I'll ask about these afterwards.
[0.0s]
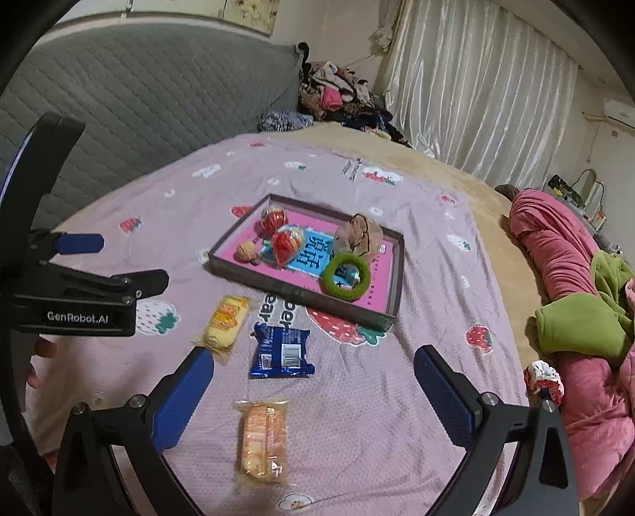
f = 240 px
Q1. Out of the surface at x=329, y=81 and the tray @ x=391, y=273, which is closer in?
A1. tray @ x=391, y=273

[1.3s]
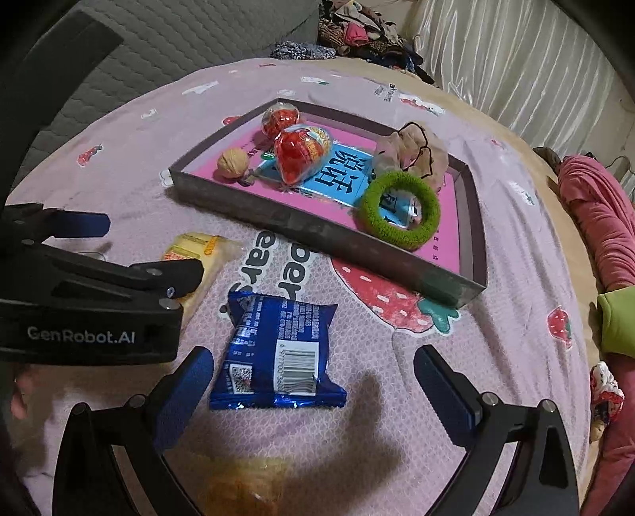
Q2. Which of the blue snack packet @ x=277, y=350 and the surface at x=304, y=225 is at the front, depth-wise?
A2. blue snack packet @ x=277, y=350

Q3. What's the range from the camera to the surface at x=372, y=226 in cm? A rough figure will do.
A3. 20

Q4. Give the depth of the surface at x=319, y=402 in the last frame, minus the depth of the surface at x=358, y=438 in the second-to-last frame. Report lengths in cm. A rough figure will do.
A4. -10

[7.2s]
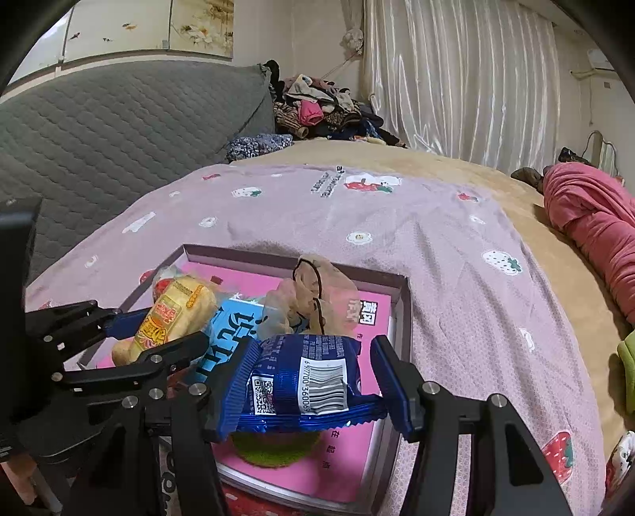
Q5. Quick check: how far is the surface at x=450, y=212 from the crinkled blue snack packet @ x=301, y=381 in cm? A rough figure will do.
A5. 47

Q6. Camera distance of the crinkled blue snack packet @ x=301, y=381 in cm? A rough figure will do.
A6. 10

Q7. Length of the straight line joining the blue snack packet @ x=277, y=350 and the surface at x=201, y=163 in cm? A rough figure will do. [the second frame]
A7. 22

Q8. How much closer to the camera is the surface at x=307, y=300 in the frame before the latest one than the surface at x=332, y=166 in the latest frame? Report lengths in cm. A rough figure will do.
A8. 51

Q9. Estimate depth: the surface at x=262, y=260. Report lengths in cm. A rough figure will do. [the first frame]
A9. 41

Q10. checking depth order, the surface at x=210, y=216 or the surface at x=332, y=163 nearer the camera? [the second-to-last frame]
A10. surface at x=210, y=216

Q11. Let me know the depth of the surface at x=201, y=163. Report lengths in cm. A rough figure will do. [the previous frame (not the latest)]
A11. 23

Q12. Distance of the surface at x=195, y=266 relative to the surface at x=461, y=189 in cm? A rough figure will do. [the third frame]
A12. 68

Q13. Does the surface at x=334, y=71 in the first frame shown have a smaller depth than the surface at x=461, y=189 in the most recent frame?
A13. no

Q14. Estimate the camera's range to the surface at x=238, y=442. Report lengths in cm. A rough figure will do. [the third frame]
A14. 13

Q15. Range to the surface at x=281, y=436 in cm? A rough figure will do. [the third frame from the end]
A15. 19

